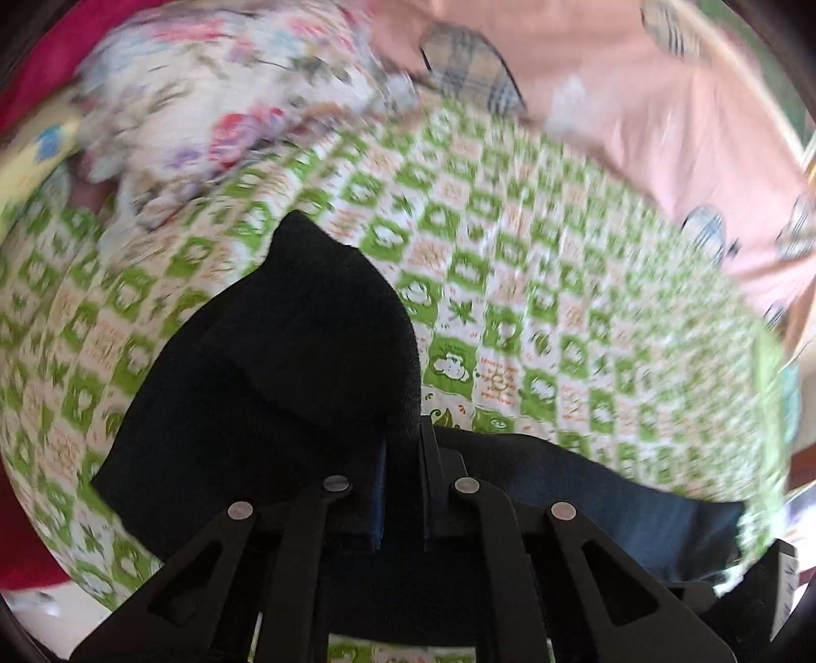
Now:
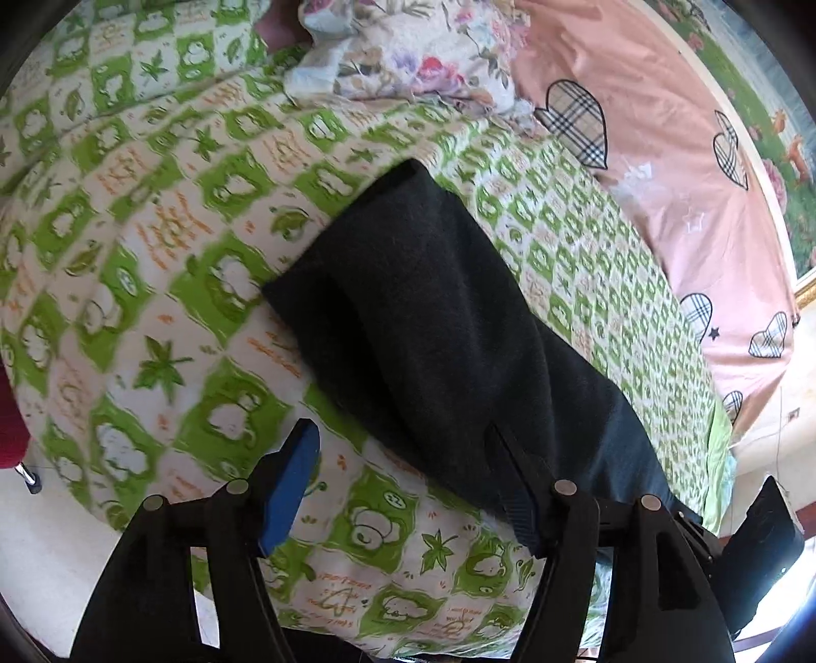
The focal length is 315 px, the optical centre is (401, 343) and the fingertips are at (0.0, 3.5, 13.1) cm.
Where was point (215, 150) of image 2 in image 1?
[65, 375]
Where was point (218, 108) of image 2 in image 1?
[57, 328]
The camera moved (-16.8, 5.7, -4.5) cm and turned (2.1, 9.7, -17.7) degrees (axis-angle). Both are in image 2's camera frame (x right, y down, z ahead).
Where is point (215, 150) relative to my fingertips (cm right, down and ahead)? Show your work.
Same point in image 1: (65, 375)
Lens distortion: too large to triangulate
Depth ≈ 13.4 cm
Right of the camera ≈ -10.8 cm
Down from the camera ≈ -11.2 cm
Offset = (right, down, depth) - fingertips = (-10.8, -11.2, 13.4) - (0.0, 3.5, 13.1) = (-10.8, -14.7, 0.3) cm
Would closing now pinch that exact spot? no
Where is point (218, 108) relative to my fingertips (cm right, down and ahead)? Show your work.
Same point in image 1: (57, 328)
Lens distortion: too large to triangulate
Depth ≈ 13.9 cm
Right of the camera ≈ -12.2 cm
Down from the camera ≈ -15.6 cm
Offset = (right, down, depth) - fingertips = (-12.2, -15.6, 13.9) - (0.0, 3.5, 13.1) = (-12.2, -19.1, 0.8) cm
Would closing now pinch that exact spot? no
